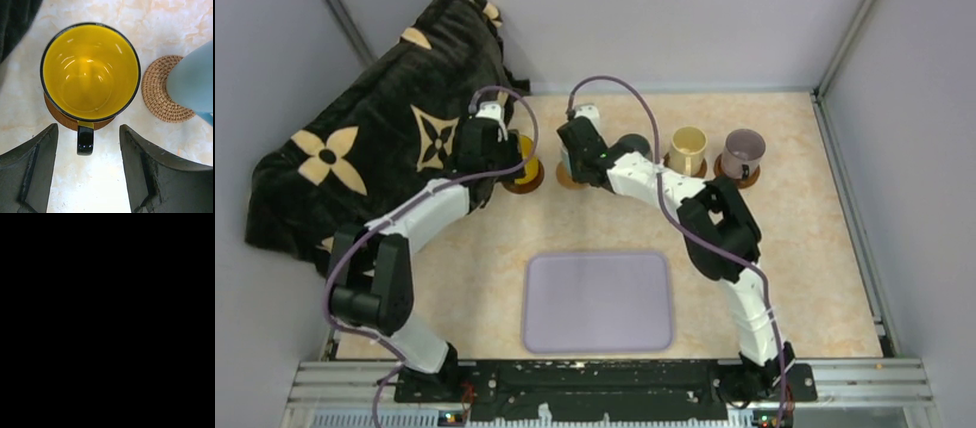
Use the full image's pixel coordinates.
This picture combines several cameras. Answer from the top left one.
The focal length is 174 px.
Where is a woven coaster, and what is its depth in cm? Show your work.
Location: (159, 95)
Edges: (158, 58), (172, 122)
Size in pixels = sqrt((172 - 158)^2 + (122 - 58)^2) = 66 px
Physical size: about 9.6 cm
Depth = focal length * physical size / size in pixels = 174 * 9.6 / 66 = 25.3 cm
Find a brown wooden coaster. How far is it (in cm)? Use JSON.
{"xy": [58, 116], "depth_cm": 23.0}
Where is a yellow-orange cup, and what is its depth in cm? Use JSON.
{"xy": [90, 71], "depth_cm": 23.0}
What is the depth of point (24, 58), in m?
0.239
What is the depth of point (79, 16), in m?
0.249
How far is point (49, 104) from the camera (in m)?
0.229
